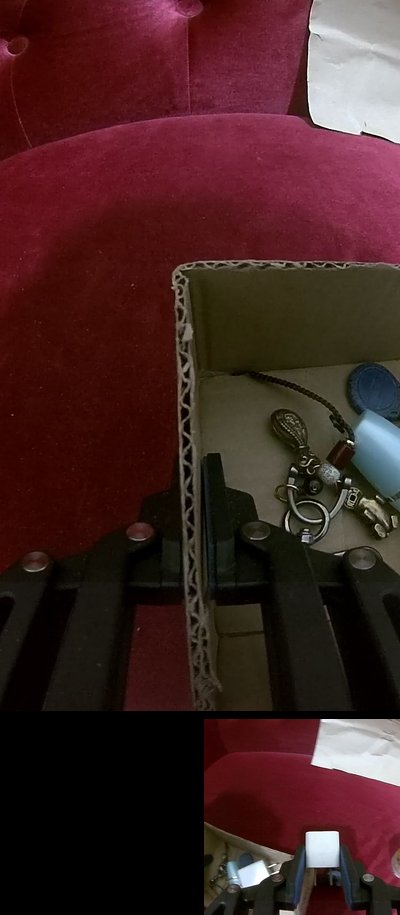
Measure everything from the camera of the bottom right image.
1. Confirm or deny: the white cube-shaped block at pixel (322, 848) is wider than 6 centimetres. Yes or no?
No.
